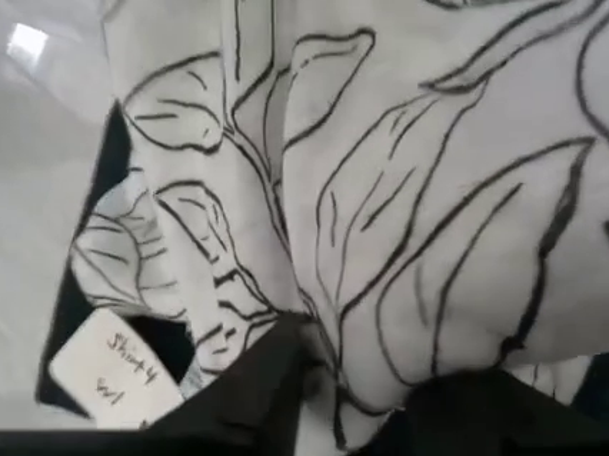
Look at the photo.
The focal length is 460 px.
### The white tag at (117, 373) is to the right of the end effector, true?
no

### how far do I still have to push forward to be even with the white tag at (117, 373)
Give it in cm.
5.5

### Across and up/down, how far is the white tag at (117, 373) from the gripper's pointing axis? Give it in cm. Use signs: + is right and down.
-8.2, 4.8

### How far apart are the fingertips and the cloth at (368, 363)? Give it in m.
0.022

